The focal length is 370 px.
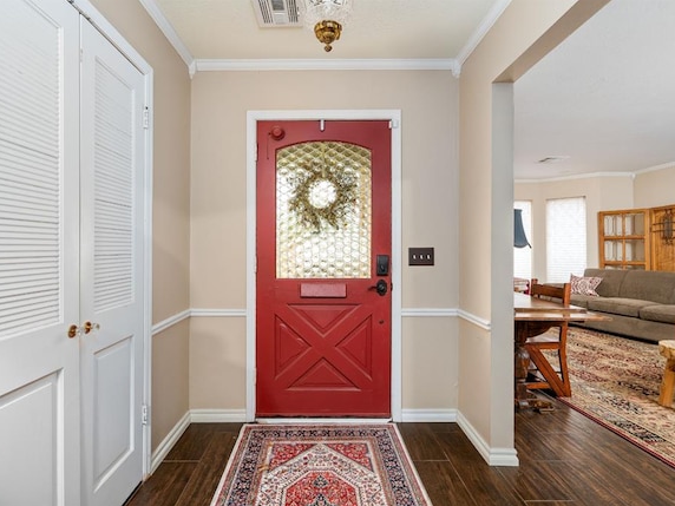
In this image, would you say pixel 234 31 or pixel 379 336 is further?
pixel 379 336

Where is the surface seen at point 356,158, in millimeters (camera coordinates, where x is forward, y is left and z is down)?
(2827, -144, -713)

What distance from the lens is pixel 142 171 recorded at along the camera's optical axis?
79.3 inches

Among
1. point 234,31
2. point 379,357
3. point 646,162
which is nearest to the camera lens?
point 234,31

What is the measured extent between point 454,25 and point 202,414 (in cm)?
316

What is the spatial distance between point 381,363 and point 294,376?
0.66 m

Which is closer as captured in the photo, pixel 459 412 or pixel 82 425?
pixel 82 425

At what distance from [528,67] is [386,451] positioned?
2.41m

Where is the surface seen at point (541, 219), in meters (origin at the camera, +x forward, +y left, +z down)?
(7.49, -4.00, -0.65)

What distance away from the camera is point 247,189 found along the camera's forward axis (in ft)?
9.06

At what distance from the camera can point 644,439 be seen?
2.58 m

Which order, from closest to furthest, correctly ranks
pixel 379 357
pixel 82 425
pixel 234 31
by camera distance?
pixel 82 425 → pixel 234 31 → pixel 379 357

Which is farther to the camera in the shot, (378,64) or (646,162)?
(646,162)

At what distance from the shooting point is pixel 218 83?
2.76m

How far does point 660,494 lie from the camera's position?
2012 mm

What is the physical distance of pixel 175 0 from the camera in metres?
2.06

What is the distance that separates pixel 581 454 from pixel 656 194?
240 inches

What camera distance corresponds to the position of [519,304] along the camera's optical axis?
3.14 m

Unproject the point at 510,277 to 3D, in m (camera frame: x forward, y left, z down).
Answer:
(2.31, -1.05, 0.15)

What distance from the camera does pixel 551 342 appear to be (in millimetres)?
3406

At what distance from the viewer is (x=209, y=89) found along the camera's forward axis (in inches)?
108

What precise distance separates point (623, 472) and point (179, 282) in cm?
296

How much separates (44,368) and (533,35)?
2525 millimetres
